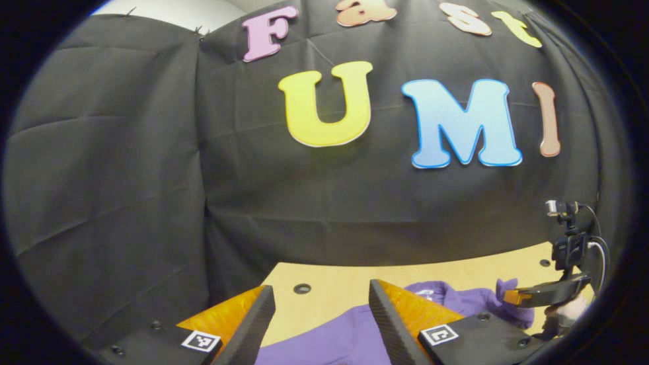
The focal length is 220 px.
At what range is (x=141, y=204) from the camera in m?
0.614

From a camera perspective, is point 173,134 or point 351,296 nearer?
point 351,296

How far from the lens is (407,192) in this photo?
64.7cm

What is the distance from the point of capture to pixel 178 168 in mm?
852

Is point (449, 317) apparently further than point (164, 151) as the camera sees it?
No

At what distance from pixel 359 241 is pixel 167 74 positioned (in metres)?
1.274

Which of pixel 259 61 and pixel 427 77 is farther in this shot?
pixel 259 61

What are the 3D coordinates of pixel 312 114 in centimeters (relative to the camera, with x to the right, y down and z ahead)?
(-4.0, -27.6, 72.3)

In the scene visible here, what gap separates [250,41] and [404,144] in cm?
93.0

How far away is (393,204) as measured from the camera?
2.180ft

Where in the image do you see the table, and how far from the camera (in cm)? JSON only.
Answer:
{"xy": [330, 281], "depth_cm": 63.2}

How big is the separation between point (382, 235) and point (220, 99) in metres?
0.987

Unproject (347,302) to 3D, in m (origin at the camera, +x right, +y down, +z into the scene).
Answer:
(0.070, 0.390, 0.515)

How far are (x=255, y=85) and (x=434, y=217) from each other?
0.925m

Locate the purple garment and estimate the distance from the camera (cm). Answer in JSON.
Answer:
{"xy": [348, 343], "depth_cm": 34.9}

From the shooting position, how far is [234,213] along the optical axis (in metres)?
0.878

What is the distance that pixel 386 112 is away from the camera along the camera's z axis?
2.081 ft

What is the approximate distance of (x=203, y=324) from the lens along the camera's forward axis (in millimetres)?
70

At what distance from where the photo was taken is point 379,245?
697mm
